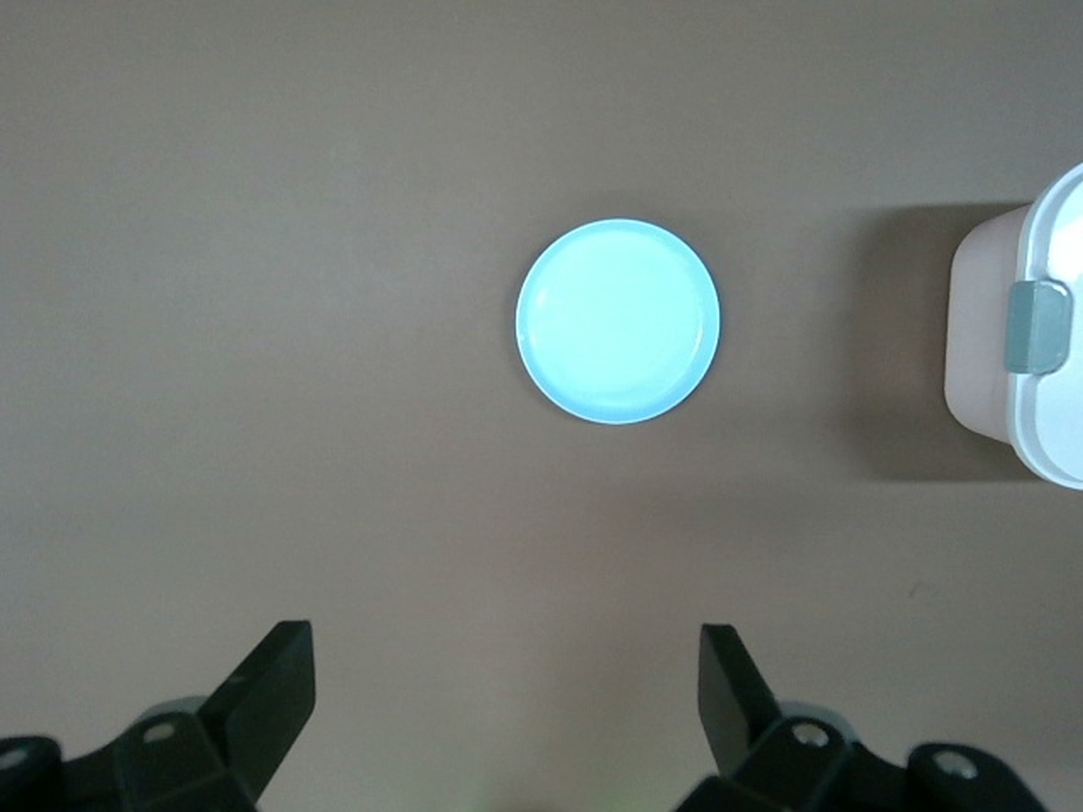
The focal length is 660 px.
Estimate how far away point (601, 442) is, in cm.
63.4
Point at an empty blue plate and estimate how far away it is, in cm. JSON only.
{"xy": [616, 322], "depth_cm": 61.3}
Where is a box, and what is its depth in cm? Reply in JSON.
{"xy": [1033, 345], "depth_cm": 45.5}
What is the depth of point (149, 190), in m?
0.62
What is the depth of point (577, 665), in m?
0.67
